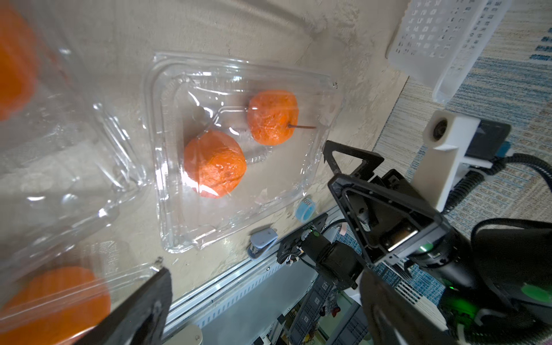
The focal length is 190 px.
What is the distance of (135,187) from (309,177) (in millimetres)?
289

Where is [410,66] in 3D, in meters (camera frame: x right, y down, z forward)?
(0.244, -0.160, 0.325)

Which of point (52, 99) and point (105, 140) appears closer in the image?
point (52, 99)

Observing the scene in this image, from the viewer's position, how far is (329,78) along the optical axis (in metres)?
0.279

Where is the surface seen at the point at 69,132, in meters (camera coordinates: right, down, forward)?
(-0.127, -0.021, 0.123)

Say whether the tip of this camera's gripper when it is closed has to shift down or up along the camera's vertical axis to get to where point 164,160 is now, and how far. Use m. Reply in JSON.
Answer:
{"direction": "up", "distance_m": 0.056}

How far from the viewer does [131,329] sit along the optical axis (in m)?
0.064

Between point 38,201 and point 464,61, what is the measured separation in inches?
27.88

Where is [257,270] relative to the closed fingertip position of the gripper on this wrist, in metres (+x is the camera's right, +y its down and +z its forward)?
(-0.021, 0.156, 0.319)

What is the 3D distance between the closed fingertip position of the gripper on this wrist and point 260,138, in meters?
0.132

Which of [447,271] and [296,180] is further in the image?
[296,180]

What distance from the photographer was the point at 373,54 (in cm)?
33.0

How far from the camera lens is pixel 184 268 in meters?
0.258

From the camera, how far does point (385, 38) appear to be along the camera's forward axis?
332 mm

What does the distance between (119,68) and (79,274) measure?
0.152 m

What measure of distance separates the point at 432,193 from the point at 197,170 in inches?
8.82

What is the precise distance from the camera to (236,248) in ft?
1.059

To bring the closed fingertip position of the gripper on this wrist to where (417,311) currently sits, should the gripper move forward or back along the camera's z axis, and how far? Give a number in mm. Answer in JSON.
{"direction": "back", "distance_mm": 28}

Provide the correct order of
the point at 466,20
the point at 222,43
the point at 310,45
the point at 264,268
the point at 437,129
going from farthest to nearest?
the point at 264,268 → the point at 466,20 → the point at 310,45 → the point at 437,129 → the point at 222,43

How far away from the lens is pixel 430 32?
29.9 cm

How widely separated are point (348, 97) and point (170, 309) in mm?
425

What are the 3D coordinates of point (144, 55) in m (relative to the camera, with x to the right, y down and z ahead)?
(-0.083, -0.071, 0.130)

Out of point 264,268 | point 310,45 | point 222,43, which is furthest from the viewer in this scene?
point 264,268

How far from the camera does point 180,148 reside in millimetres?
178

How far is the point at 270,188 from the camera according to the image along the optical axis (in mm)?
305

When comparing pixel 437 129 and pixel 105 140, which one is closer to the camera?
pixel 105 140

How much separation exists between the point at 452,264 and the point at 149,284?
28.1 centimetres
